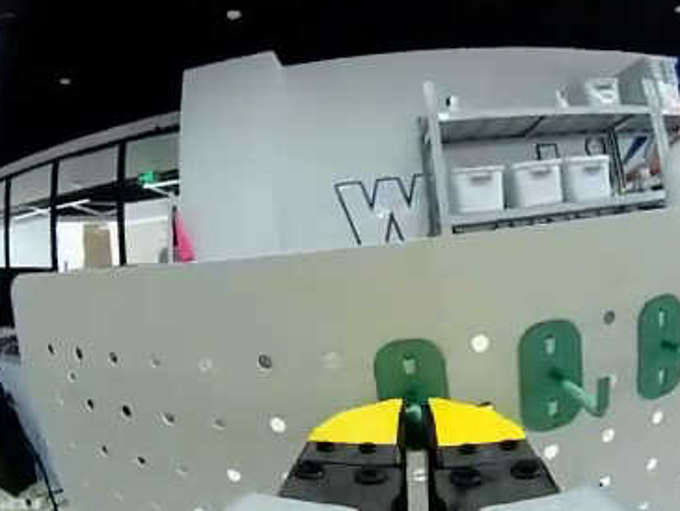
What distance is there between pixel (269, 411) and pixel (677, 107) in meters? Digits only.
3.01
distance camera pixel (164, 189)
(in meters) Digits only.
3.40
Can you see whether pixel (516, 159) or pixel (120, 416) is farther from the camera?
pixel (516, 159)
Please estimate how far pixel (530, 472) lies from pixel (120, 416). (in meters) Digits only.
0.17
